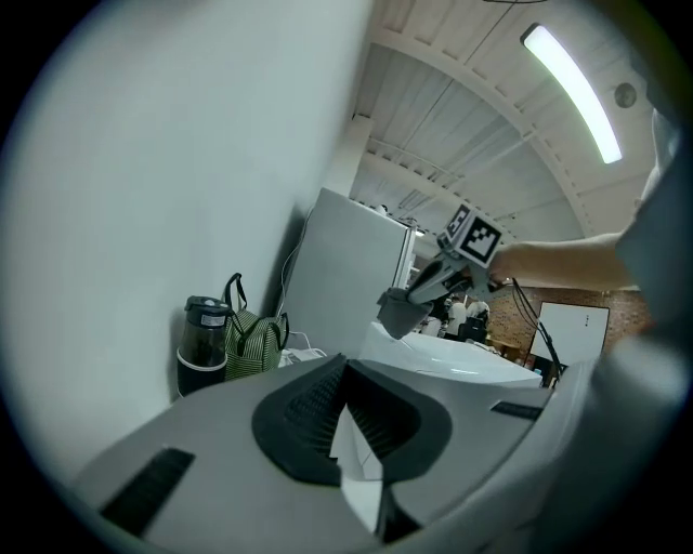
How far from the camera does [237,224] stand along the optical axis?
412mm

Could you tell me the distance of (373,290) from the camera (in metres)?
0.900

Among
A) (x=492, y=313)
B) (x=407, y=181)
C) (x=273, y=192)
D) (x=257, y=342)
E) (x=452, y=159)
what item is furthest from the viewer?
(x=492, y=313)

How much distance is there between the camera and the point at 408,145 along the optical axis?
1.897m

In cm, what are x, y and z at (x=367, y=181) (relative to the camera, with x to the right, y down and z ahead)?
(45.5, -199.0, 310.1)

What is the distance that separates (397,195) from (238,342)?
12.334 ft

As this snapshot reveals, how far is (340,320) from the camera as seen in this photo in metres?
0.860

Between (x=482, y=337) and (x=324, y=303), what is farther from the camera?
(x=482, y=337)

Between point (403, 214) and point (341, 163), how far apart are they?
118.31 inches

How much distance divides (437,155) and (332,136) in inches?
69.83

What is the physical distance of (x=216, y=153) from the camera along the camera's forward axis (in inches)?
8.86

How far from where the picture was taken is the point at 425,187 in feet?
8.135

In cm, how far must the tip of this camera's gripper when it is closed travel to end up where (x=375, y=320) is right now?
84.0

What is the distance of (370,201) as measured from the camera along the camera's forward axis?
3925mm

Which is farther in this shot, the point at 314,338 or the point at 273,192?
the point at 314,338

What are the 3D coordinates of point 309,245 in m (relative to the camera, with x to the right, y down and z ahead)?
(-0.182, -0.158, 0.795)

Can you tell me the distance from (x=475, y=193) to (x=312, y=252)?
315.3cm

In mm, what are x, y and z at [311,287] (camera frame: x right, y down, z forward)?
(-173, 54, 810)

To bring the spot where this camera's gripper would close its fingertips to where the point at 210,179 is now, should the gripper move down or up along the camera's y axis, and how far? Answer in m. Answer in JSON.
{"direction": "up", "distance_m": 0.252}

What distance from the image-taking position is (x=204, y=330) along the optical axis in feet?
0.711

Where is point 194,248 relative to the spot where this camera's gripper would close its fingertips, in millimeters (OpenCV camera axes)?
(-325, -113, 158)

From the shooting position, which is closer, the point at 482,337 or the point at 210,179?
the point at 210,179

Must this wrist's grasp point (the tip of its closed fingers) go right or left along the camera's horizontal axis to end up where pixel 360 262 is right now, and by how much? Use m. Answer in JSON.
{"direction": "right", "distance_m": 0.069}

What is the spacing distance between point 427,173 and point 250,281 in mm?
3016

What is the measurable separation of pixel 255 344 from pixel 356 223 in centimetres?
72.7

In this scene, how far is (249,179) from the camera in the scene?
0.382m

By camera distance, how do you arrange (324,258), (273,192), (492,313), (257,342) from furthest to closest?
(492,313) → (324,258) → (273,192) → (257,342)
